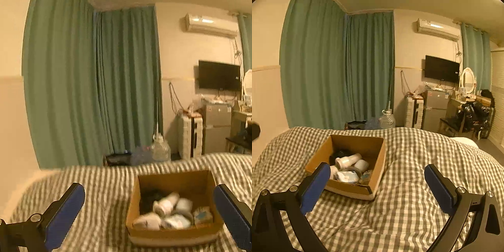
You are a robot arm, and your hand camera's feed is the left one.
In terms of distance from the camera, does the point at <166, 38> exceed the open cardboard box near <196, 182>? Yep.
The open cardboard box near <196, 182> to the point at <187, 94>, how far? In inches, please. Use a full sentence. The direct distance between the open cardboard box near <196, 182> and the point at <187, 94> works out to 78.1 in.
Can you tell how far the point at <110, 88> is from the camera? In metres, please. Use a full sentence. The estimated depth of the point at <110, 88> from the camera is 2.337 m.
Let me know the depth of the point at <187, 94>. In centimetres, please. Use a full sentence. The point at <187, 94> sits 215.3 cm from the camera.
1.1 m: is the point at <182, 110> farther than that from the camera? Yep.
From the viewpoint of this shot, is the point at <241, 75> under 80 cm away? Nope.
